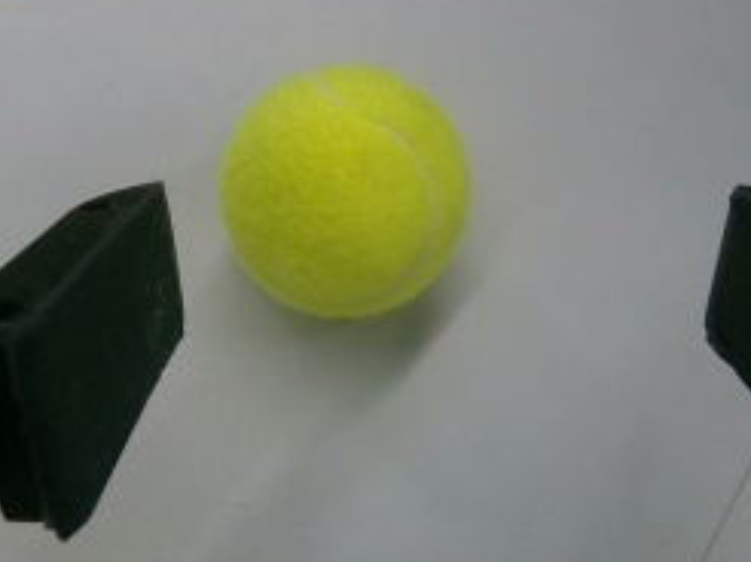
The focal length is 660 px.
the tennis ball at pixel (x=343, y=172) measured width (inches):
2.4
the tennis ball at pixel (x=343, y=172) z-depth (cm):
14.8
